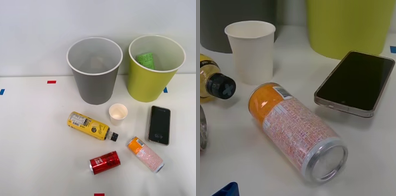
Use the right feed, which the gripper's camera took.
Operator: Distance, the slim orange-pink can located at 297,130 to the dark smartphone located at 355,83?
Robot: 13.2 cm
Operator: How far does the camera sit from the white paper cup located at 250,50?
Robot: 37.1 cm
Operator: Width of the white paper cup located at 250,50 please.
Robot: 5.9 cm
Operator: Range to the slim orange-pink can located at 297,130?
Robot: 25.8 cm
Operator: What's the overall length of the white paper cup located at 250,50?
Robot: 10.0 cm
